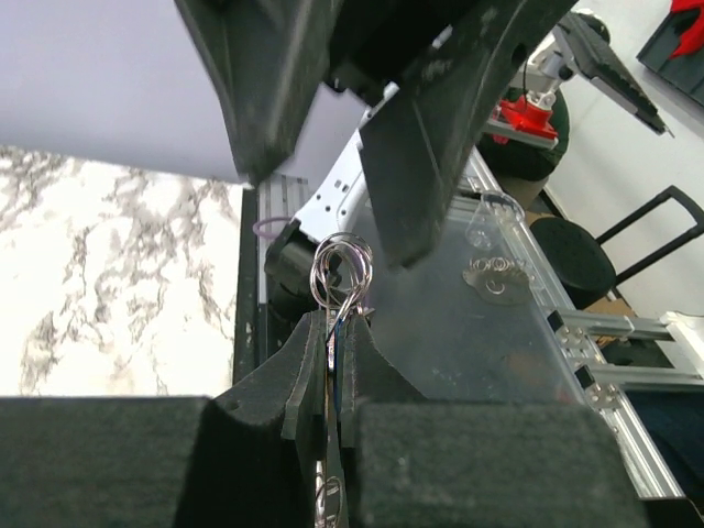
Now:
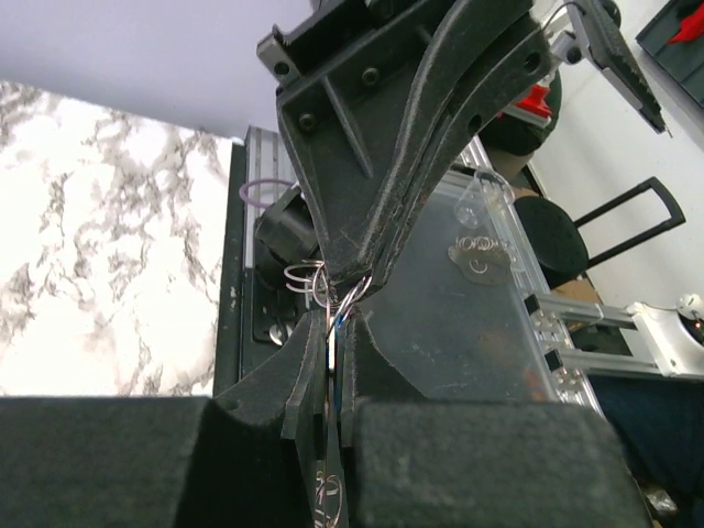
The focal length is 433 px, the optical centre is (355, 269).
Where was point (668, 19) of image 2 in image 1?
[666, 35]
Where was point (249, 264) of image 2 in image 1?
[262, 300]
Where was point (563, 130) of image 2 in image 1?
[576, 153]
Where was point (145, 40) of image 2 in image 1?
[157, 101]
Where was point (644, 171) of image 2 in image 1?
[663, 182]
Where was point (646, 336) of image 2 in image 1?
[684, 346]
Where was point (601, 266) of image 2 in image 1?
[632, 282]
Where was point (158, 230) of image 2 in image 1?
[174, 273]
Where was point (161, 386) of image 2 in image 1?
hidden
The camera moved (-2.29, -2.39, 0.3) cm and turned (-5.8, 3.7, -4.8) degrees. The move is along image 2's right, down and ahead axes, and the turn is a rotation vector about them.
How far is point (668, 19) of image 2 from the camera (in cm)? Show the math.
Match in image 1: (666, 35)
Lens distortion: small
Corrected for the turn = (666, 35) rotated by (5.8, -3.7, 4.8) degrees = (662, 14)
Disparity in x = 662 - 668 = -6 px, too small to triangulate
Depth ~ 220.0 cm
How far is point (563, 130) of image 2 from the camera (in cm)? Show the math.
Match in image 1: (576, 153)
Lens distortion: small
Corrected for the turn = (576, 153) rotated by (5.8, -3.7, 4.8) degrees = (558, 127)
Disparity in x = 558 - 563 = -5 px, too small to triangulate
Depth ~ 274.0 cm
